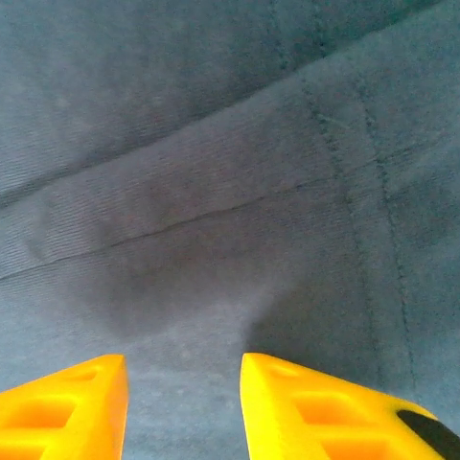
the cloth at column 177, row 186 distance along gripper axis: 1.0 cm.
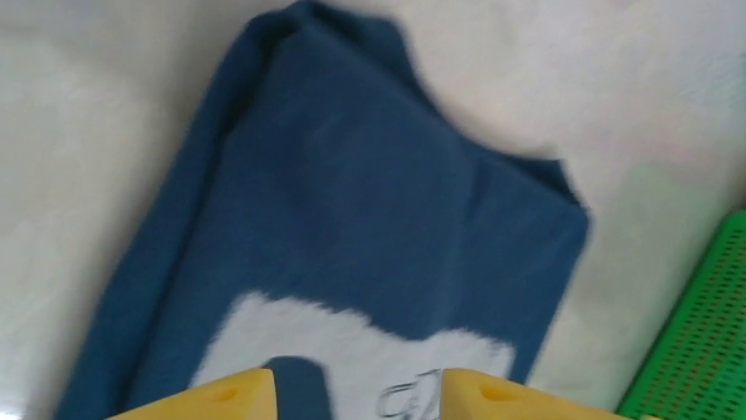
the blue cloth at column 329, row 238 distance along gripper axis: 9.3 cm.
